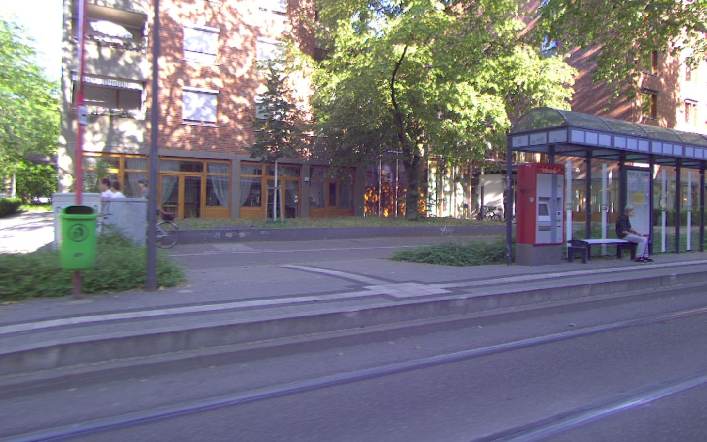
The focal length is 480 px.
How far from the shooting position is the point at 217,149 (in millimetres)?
23751

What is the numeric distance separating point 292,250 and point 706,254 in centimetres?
962

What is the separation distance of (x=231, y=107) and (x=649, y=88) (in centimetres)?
2913

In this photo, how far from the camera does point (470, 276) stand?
743 centimetres

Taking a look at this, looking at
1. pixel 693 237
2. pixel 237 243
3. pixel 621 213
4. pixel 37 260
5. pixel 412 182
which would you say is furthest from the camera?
pixel 412 182

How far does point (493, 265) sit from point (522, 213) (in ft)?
5.32

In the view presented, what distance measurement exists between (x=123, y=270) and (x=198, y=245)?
6.30 metres

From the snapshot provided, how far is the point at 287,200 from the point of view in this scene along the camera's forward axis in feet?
86.3

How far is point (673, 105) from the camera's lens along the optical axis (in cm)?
3585

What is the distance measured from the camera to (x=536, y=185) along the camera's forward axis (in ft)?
31.3

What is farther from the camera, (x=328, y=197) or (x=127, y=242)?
(x=328, y=197)

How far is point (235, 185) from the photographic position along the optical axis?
2436 centimetres

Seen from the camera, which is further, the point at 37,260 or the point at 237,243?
the point at 237,243

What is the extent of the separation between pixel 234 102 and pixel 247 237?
11737 millimetres

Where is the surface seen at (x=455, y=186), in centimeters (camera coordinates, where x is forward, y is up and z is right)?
(3775, 264, 800)

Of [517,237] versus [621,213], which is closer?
[517,237]

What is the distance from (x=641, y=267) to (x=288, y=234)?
33.3 feet

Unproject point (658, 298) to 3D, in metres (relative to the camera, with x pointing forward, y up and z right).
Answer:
(7.60, -1.15, 4.72)

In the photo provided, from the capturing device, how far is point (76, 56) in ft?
17.4

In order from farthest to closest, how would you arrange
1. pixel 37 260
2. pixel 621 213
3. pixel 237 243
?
pixel 237 243 > pixel 621 213 > pixel 37 260

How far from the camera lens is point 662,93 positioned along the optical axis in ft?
115

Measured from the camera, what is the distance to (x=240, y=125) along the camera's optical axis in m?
24.3

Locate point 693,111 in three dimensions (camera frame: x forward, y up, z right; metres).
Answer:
(37.33, 8.16, 26.20)
